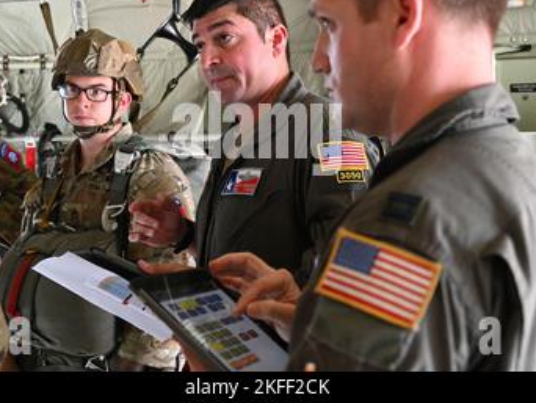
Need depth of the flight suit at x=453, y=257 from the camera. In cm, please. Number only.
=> 89.3
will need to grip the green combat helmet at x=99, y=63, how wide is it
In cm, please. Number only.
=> 21.9
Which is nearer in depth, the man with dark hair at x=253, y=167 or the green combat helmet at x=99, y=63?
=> man with dark hair
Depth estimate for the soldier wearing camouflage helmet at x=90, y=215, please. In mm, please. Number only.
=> 2025
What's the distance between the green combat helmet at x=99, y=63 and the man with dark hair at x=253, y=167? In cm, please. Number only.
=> 66.5
